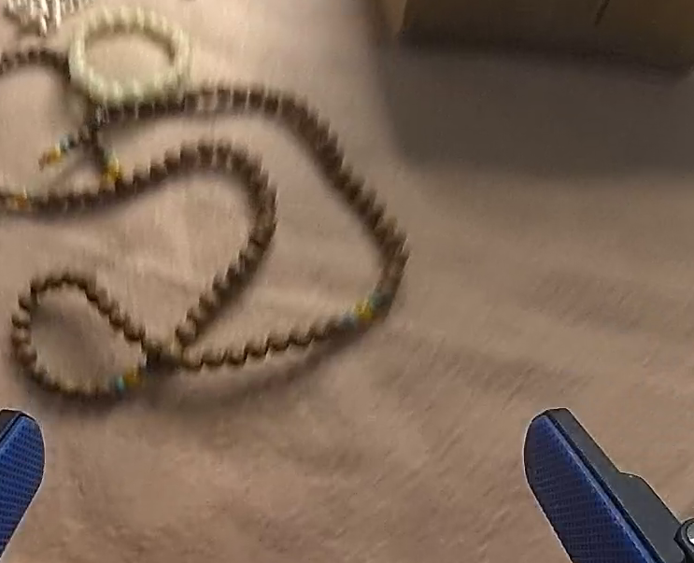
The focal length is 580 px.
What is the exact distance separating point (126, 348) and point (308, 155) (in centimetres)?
9.5

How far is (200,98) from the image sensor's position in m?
0.214

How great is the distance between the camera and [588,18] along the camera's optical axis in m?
0.204

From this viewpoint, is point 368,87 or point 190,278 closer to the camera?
point 190,278

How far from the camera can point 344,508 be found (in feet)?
0.540

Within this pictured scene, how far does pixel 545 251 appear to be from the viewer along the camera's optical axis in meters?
0.204

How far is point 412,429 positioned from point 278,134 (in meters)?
0.117

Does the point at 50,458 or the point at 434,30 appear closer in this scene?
the point at 50,458

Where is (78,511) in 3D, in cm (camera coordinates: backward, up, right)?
(-15.3, -7.2, -8.0)

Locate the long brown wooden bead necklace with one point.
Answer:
(263, 212)

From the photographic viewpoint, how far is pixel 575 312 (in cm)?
19.6

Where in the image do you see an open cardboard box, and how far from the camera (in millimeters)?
(559, 1), 195 millimeters

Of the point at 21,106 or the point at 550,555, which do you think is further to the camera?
the point at 21,106

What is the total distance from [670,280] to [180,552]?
0.202 m

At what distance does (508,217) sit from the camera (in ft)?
0.681

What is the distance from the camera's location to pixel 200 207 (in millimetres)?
196

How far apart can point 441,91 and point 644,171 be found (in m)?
0.097

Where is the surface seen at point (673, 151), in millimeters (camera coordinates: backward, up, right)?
(-231, 57, 153)

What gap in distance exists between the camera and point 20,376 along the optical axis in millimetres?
167
